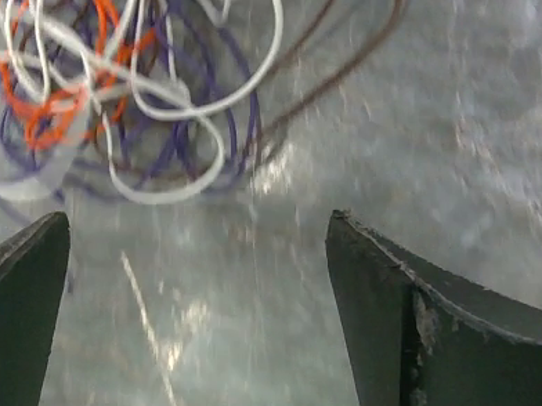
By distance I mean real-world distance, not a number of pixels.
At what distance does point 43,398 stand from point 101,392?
30mm

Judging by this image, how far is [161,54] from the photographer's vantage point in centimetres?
20.3

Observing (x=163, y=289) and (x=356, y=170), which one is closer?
(x=356, y=170)

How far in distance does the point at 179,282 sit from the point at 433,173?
100mm

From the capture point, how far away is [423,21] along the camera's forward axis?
0.587 feet

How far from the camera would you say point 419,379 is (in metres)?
0.097

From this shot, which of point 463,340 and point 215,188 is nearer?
point 463,340

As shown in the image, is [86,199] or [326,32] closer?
[326,32]

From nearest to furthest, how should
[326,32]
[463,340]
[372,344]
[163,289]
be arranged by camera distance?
1. [463,340]
2. [372,344]
3. [326,32]
4. [163,289]

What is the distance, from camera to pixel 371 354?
123 millimetres

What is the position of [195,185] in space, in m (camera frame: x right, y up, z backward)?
(-0.029, 0.007, -0.204)

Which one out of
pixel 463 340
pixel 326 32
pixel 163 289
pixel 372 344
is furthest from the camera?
pixel 163 289

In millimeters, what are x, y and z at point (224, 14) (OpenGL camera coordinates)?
(-17, 70, -195)

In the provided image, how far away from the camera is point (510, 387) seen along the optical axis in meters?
0.070

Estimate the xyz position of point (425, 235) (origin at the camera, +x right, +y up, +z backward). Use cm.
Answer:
(5.0, -1.0, -18.5)

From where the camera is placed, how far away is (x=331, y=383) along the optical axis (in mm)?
197

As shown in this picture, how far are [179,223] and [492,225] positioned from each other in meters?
0.108

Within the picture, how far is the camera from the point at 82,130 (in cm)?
19.8

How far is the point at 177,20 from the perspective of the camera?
200 millimetres

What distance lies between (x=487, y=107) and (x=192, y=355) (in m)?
0.136

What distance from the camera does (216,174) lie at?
7.93 inches

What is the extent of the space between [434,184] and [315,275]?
50mm

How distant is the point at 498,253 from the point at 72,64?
0.166 metres
